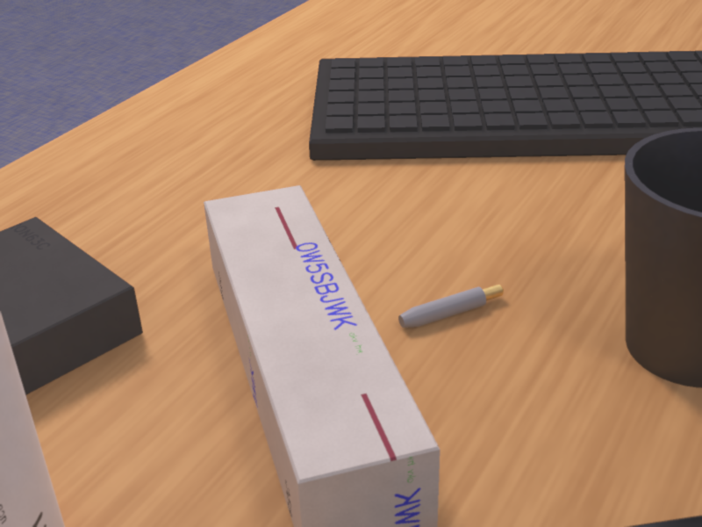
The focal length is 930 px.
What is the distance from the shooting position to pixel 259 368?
33.4 centimetres

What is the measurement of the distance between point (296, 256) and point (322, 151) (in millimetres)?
163

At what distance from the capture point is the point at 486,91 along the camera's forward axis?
22.92 inches

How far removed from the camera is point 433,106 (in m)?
0.566

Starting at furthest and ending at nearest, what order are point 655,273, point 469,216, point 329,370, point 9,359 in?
1. point 469,216
2. point 655,273
3. point 329,370
4. point 9,359

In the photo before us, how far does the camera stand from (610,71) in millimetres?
603

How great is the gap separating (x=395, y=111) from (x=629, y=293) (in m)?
0.230

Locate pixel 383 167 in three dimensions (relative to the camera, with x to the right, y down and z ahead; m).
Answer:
(0.019, -0.056, 0.539)

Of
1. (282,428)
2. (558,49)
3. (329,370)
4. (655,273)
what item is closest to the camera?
(282,428)

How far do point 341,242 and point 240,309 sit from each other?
119 millimetres

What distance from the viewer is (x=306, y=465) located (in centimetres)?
29.2

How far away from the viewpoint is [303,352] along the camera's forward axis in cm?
33.9

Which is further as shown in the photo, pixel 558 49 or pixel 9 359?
pixel 558 49

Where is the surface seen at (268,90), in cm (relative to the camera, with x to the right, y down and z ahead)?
(-5.6, -11.9, 63.6)

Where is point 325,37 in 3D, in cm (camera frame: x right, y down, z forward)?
(-2.0, -17.6, 72.0)

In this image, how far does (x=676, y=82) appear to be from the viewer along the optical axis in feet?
1.923

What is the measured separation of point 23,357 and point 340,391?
0.455 ft

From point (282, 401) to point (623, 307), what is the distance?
0.181 meters

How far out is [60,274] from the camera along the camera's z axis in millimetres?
408

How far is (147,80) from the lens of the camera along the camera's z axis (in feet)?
8.094

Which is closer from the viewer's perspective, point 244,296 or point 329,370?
point 329,370

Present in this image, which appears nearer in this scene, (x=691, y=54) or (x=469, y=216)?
(x=469, y=216)

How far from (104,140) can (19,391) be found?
1.142 ft
